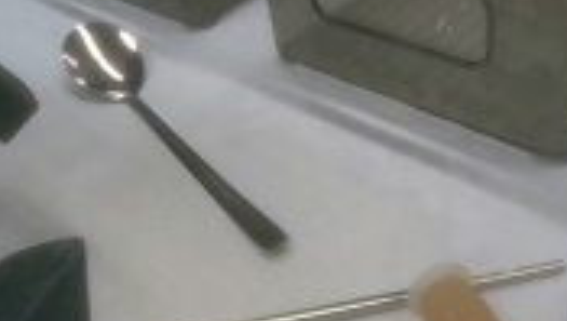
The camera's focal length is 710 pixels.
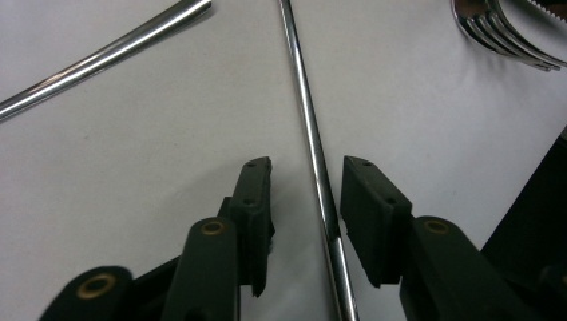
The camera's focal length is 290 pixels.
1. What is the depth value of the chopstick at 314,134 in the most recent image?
approx. 118 mm
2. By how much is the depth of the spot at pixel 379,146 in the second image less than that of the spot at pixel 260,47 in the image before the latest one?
237 mm
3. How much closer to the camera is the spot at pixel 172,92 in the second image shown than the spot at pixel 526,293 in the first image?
102 mm
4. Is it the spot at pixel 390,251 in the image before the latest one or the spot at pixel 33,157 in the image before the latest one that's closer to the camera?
the spot at pixel 390,251 in the image before the latest one
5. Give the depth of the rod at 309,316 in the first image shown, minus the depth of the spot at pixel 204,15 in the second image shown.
99 mm
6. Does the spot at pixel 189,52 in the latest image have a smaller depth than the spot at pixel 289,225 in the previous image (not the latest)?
yep
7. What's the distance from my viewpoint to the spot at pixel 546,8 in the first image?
approx. 228 mm
